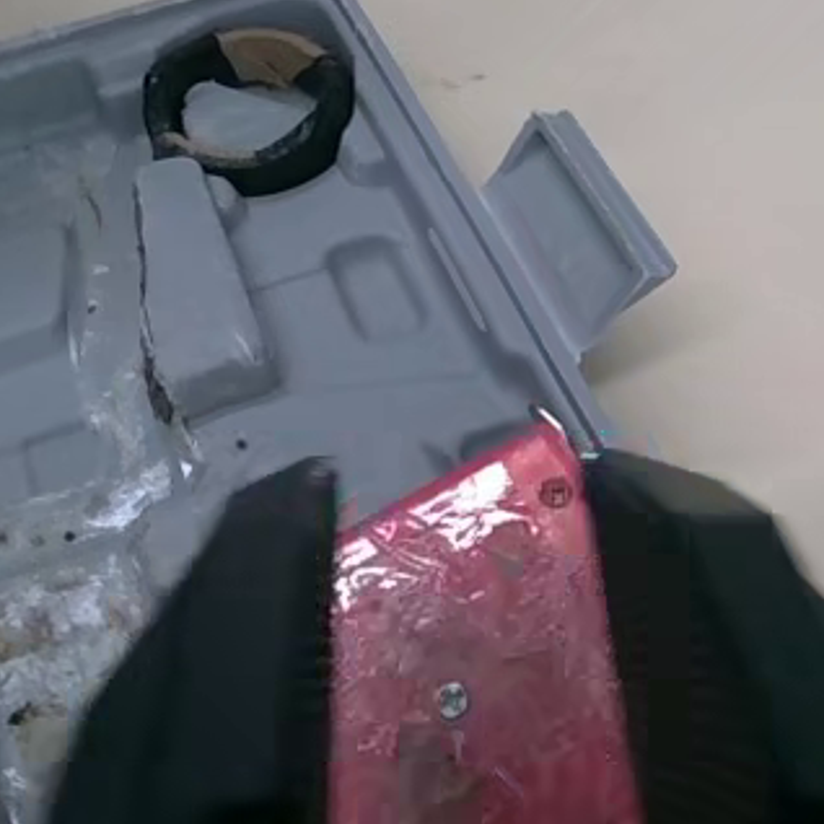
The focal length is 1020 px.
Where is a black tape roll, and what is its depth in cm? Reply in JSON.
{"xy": [234, 58], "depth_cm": 22.5}
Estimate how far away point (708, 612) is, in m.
0.072
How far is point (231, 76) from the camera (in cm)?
22.7
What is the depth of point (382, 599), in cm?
14.2
